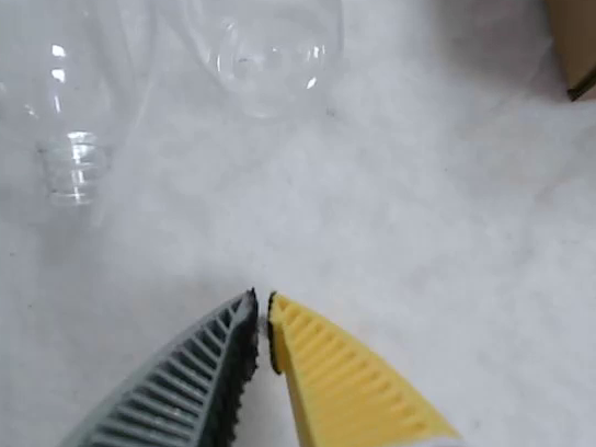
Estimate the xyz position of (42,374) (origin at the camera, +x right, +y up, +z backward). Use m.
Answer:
(-0.081, -0.047, -0.157)

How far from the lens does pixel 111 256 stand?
16.1 cm

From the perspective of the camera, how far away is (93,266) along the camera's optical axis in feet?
0.53

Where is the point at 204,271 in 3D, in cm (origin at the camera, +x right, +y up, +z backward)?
(-3.0, -1.5, -15.9)

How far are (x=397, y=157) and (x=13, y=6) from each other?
0.497 feet

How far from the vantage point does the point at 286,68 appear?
16.7cm

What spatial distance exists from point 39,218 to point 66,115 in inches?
1.43

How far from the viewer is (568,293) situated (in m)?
0.15

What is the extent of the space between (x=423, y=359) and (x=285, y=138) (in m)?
0.08

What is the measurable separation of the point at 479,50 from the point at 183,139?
0.335 ft

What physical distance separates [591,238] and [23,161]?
0.609ft

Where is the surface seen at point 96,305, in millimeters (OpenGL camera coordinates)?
(-65, -26, -159)

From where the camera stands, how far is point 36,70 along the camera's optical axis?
174mm

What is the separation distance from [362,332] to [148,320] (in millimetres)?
67

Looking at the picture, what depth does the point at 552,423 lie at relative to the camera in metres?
0.14

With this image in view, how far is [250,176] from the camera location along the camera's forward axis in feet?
0.54

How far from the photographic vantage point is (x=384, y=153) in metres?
0.16

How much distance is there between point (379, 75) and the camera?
0.16 metres
